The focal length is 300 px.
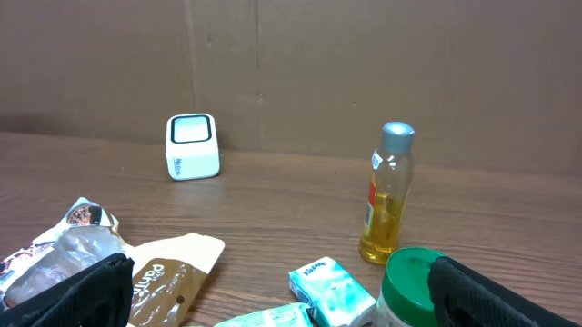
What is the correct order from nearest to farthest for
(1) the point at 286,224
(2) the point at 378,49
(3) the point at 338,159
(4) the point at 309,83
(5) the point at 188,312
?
(5) the point at 188,312
(1) the point at 286,224
(2) the point at 378,49
(4) the point at 309,83
(3) the point at 338,159

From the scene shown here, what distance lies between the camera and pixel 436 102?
1.779ft

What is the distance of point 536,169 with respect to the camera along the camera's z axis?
0.556 meters

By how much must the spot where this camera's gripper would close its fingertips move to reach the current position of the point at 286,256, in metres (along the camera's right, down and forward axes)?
(-0.002, 0.081, 0.266)

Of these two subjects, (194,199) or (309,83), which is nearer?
(194,199)

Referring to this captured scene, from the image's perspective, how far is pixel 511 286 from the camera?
318 millimetres

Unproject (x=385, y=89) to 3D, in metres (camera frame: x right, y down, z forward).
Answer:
(0.181, -0.136, 0.551)

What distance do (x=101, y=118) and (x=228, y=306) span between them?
62.8 cm

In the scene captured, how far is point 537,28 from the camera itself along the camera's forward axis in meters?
0.467

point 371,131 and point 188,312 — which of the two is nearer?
point 188,312

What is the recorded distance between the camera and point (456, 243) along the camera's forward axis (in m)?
0.380

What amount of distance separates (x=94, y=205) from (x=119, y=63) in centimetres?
40.5

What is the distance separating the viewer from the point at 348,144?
24.01 inches

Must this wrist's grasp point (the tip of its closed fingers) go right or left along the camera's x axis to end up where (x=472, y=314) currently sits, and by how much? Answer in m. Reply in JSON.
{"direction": "right", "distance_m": 0.047}

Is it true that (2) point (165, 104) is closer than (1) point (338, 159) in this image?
No

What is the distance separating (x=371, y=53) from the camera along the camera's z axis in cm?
53.1

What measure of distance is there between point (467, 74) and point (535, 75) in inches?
4.13

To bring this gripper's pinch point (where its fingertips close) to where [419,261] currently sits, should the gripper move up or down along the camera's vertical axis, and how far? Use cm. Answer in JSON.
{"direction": "down", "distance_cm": 4.6}

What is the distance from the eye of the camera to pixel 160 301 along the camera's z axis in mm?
270

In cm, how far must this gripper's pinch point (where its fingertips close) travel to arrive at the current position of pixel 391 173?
23.4

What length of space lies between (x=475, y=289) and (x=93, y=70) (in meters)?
0.803

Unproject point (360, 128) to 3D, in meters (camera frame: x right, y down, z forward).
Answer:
(0.144, -0.067, 0.592)

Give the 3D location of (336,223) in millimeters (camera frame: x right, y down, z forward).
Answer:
(69, 88, 420)

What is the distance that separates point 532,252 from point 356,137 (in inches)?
13.05

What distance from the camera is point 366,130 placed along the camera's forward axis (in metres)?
0.590

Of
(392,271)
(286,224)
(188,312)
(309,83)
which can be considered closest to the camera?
(392,271)

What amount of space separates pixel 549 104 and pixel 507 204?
0.669 feet
